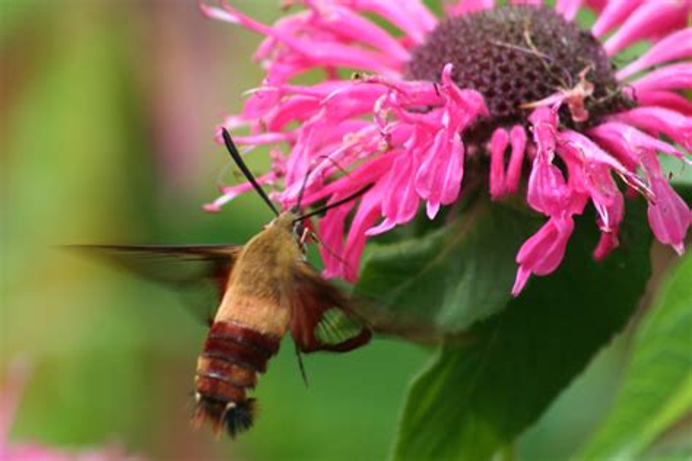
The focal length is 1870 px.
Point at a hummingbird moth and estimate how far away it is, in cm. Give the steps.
Location: (253, 305)
Endpoints: (224, 130), (250, 425)
Apparent span = sqrt((250 - 224)^2 + (425 - 130)^2) = 296 px
True span: about 4.4 cm
Depth = focal length * true span / apparent span = 1870 * 4.4 / 296 = 27.8 cm
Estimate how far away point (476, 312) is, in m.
0.27
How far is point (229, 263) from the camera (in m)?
0.29
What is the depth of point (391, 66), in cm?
31.7
